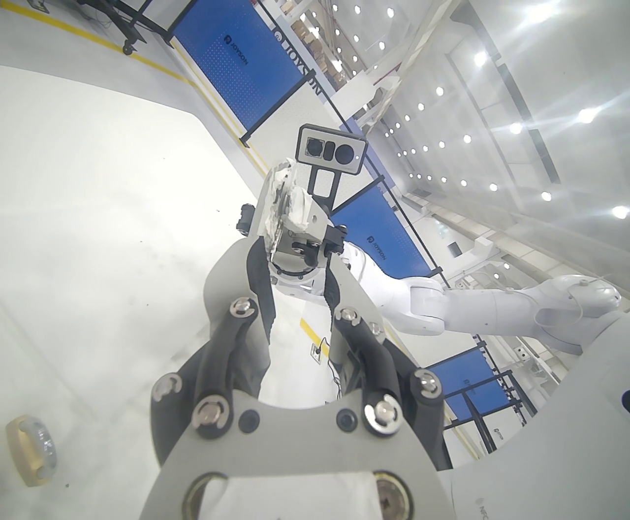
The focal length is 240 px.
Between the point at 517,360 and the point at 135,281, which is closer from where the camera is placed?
the point at 135,281

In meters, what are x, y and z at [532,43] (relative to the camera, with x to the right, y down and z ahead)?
(2.916, -2.788, 2.584)

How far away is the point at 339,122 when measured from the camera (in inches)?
108.56

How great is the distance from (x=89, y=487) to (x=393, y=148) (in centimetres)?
783.1

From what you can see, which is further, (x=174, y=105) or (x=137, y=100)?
(x=174, y=105)

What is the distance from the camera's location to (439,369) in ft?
12.571

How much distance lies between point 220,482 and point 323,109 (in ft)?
10.525

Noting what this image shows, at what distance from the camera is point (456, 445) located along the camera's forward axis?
3.755 metres

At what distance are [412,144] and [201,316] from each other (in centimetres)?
775.0

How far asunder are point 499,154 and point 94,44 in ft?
20.103

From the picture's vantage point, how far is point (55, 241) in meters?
0.220

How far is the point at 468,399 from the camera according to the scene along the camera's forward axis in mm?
1684

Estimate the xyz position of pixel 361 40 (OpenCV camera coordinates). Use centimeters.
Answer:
(138.9, -549.3, 556.8)

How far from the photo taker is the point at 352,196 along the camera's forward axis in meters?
3.018

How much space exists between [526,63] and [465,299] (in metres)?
4.619

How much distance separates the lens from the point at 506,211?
5.279 meters

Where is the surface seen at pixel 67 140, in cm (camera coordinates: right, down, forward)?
(-31.0, -15.6, 28.0)

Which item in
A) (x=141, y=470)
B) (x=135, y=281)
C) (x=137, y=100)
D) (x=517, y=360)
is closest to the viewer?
(x=141, y=470)

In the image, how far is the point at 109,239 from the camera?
26.9cm

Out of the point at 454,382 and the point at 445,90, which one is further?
the point at 445,90

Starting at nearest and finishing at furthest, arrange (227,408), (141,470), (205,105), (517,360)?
1. (227,408)
2. (141,470)
3. (205,105)
4. (517,360)

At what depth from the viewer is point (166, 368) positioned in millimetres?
255

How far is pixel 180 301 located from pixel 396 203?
10.017 feet
